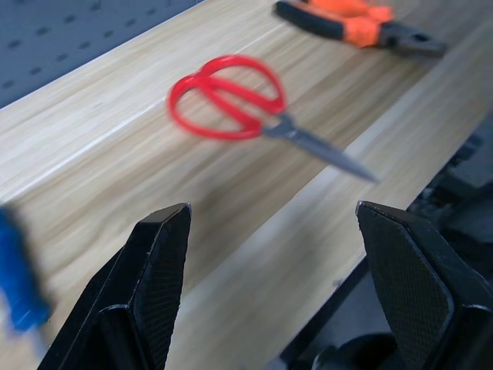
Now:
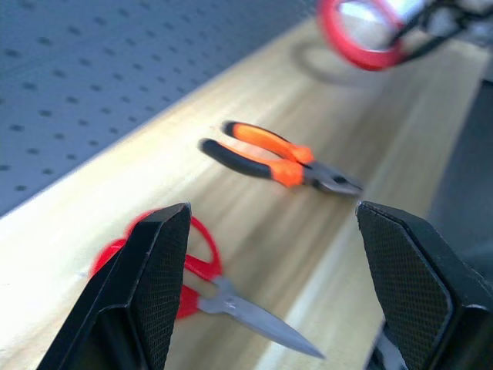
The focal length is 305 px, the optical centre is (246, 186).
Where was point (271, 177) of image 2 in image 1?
[343, 37]
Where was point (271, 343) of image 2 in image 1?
[328, 167]
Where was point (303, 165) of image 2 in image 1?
[382, 23]
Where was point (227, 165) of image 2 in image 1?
[300, 25]
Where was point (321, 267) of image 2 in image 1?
[387, 115]
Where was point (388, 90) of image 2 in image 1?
out of view
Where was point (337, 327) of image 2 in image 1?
[397, 163]
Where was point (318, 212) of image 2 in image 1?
[390, 71]
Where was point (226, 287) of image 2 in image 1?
[288, 120]
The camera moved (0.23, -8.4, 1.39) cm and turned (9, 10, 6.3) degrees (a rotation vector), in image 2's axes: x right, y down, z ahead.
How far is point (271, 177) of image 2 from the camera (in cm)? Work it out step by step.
In image 1: (343, 37)
Lens distortion: small
With the camera's turn undone = (343, 37) rotated by (-9, -10, -6.3) degrees = (270, 90)
Shift in y = 90 - 177 = -87 px
Pixels from centre = 90 - 186 = -96 px
Depth = (focal length * move down - pixels from centre * move ahead) / shift = (305 * (-8.4) - (-96) * 1.39) / (-87) = (-2562 - (-133.44)) / (-87) = -2428.56 / (-87) = 27.9 cm
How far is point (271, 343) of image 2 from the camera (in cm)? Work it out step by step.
In image 1: (328, 167)
Lens distortion: small
With the camera's turn undone = (328, 167) rotated by (-9, -10, -6.3) degrees = (273, 209)
Shift in y = 209 - 343 = -134 px
Pixels from centre = 209 - 186 = 23 px
Depth = (focal length * move down - pixels from centre * move ahead) / shift = (305 * (-8.4) - 23 * 1.39) / (-134) = (-2562 - 31.97) / (-134) = -2593.97 / (-134) = 19.4 cm
